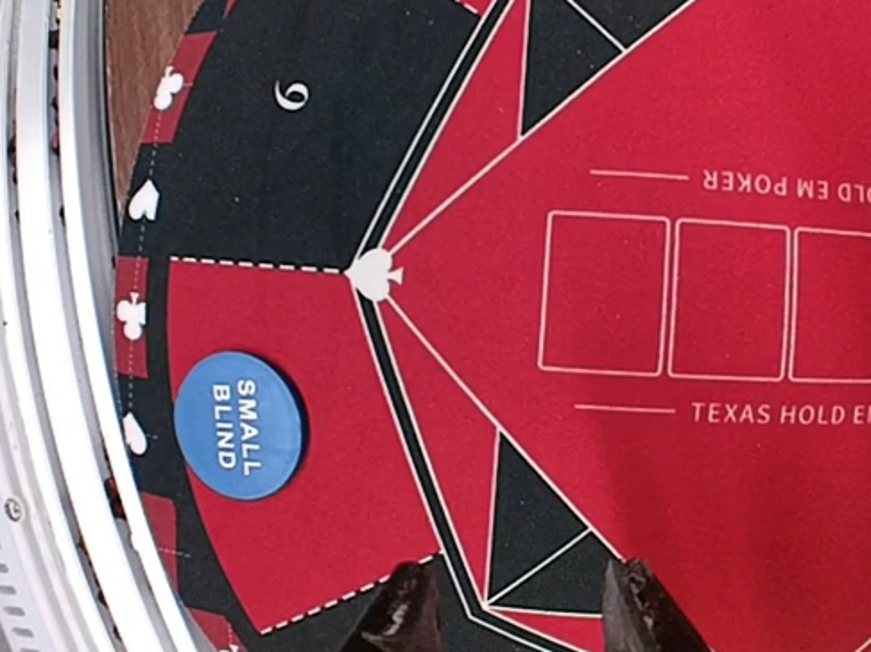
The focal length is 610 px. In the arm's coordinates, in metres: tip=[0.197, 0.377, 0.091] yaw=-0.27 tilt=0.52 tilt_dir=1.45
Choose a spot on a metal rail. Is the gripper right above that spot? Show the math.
Metal rail: pixel (18, 375)
Going straight down, the gripper lands at: (541, 479)
Gap right in the image ~ -0.213 m
Gap up in the image ~ 0.022 m
Image right, in the arm's axes = (cos(yaw), sin(yaw)) = (cos(-0.27), sin(-0.27)) = (0.964, -0.267)
Image up, in the arm's axes = (-sin(yaw), cos(yaw)) = (0.267, 0.964)
Move = gap right * image right + gap up * image up = -0.213 * (0.964, -0.267) + 0.022 * (0.267, 0.964) = (-0.199, 0.078) m
Target = tip + move = (0.197, 0.377) + (-0.199, 0.078) = (-0.002, 0.455) m
Length of the move = sqrt((-0.199)**2 + 0.078**2) = 0.214 m
Lined up (within 0.02 m)? 0.214 >= 0.02, so no
